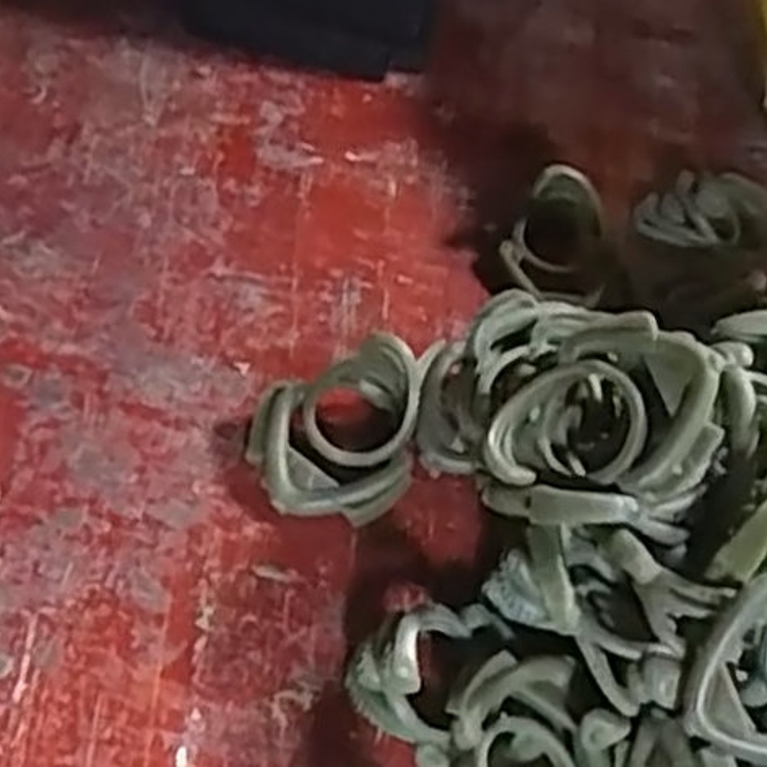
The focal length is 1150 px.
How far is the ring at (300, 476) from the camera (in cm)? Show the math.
Edges: (394, 334), (353, 525)
Physical size ≈ 4.0 cm
Size in the image = √((394 - 353)² + (525 - 334)²) = 195 px
Distance from the camera = focal length × physical size / size in the image = 1150 × 4.0 / 195 = 23.6 cm
